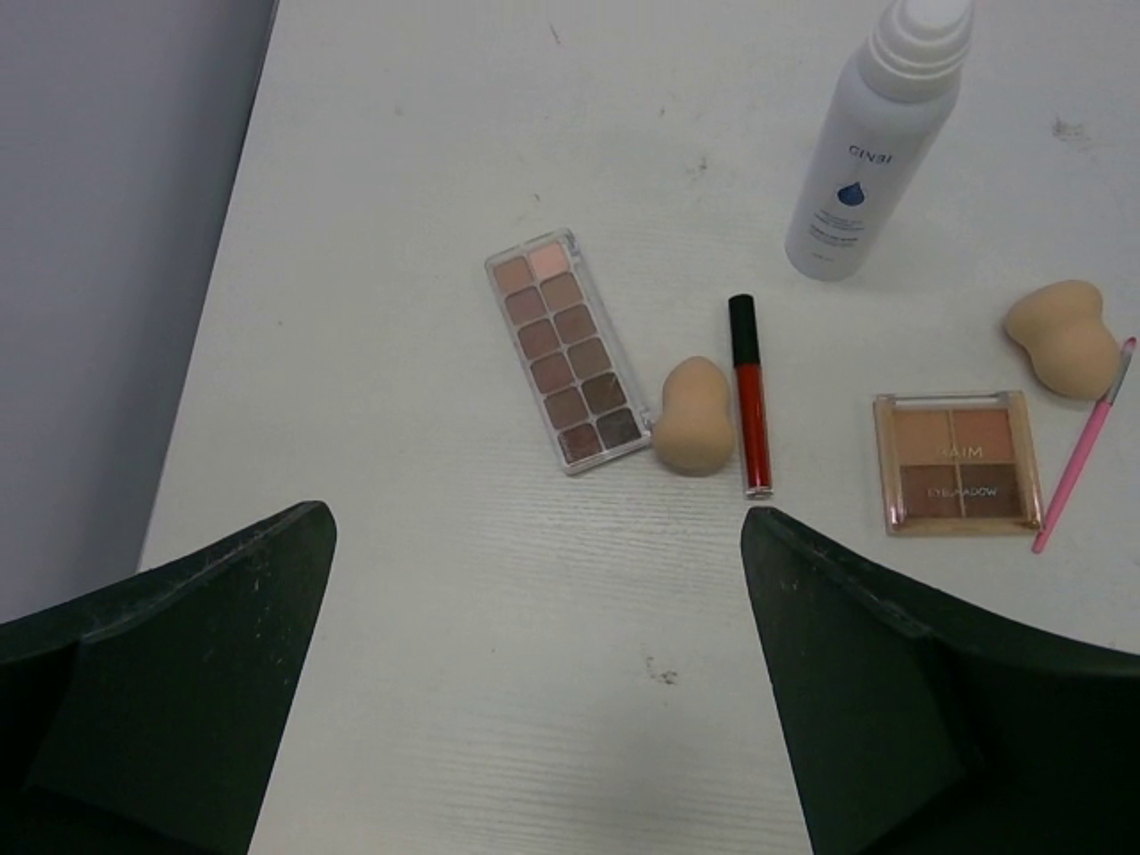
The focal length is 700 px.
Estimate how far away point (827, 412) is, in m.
0.343
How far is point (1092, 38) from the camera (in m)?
0.375
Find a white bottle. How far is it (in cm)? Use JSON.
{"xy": [896, 93], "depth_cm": 23.7}
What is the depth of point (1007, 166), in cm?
36.3
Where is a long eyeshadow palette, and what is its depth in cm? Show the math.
Position in the image: (595, 417)
Edges: (524, 368), (614, 333)
Apparent size = sqrt((614 - 524)^2 + (368 - 333)^2) = 97 px
True size ≈ 5.1 cm
Distance from the camera = focal length * true size / apparent size = 700 * 5.1 / 97 = 36.8 cm
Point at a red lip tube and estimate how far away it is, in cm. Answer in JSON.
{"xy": [741, 307], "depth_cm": 35.2}
